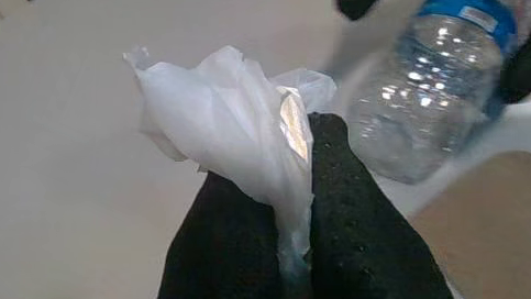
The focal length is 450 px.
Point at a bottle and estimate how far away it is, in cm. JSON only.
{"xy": [420, 102], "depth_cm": 20.0}
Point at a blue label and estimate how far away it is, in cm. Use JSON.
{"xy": [469, 6], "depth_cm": 20.3}
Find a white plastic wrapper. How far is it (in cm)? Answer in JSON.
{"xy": [218, 115], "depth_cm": 6.5}
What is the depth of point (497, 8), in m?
0.204
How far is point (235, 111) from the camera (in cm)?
6.6
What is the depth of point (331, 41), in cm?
28.3
